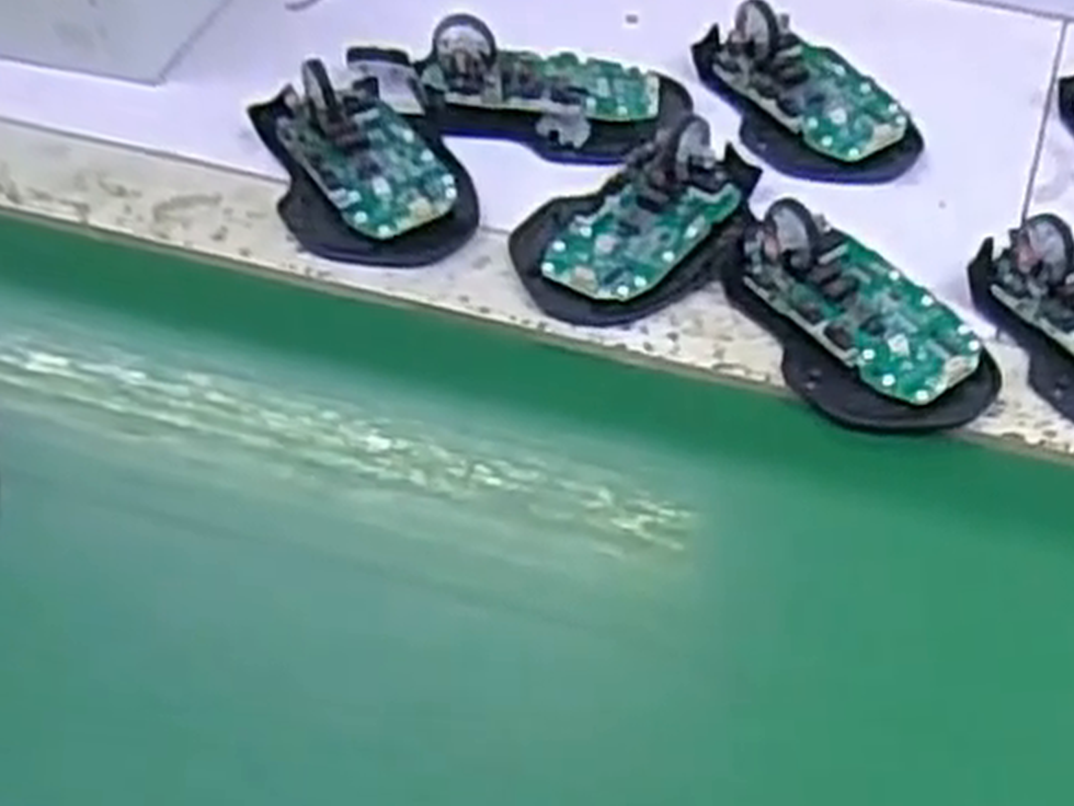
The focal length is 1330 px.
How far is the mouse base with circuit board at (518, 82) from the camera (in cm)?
56.5
